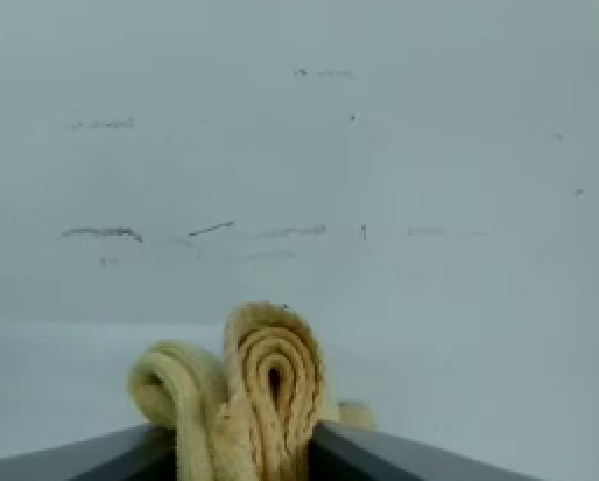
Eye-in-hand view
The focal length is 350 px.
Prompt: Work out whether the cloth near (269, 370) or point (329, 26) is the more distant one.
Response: Point (329, 26)

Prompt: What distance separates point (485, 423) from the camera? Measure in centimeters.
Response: 45.8 cm

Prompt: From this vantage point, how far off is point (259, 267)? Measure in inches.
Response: 12.4 in

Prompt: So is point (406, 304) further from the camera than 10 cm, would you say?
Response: Yes

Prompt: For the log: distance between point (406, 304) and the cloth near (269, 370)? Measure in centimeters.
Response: 27.6 cm

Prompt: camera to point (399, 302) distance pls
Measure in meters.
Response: 0.345 m

